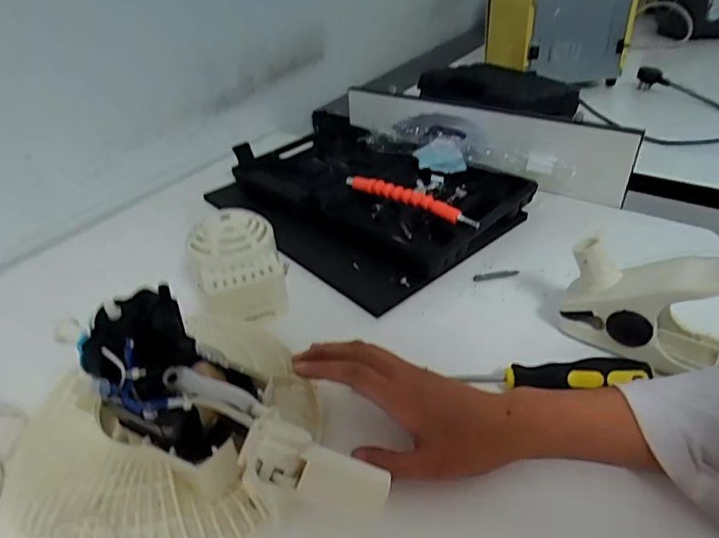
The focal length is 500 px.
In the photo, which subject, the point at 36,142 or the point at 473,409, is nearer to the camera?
the point at 473,409

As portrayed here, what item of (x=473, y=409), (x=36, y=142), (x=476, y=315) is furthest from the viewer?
(x=36, y=142)

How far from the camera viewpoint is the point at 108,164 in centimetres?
63.6

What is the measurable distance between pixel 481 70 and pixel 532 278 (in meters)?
0.493

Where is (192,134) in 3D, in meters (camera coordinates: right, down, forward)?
(-0.245, -0.198, 0.737)

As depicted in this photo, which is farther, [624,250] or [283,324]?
[624,250]

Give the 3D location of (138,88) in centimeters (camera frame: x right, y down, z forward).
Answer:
(-28.4, -23.2, 64.7)

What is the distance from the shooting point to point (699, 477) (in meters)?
0.308

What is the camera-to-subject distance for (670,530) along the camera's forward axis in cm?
30.5

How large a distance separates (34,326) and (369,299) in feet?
1.406

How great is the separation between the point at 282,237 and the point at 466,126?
271 millimetres

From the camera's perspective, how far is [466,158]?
0.631 metres

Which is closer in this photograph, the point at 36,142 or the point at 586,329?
the point at 586,329

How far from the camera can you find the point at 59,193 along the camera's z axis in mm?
598

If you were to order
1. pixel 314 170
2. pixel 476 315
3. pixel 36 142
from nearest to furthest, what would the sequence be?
1. pixel 476 315
2. pixel 36 142
3. pixel 314 170

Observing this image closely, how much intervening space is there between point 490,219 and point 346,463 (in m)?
0.348

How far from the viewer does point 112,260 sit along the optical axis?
64.2 centimetres

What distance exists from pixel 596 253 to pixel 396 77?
33.52 inches

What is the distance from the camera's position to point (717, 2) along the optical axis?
3.389 ft

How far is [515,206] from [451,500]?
352 mm

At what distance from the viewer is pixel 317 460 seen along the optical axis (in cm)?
27.3

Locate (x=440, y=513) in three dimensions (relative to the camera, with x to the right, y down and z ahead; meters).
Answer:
(0.049, 0.150, 0.308)

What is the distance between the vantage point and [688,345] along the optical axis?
16.32 inches
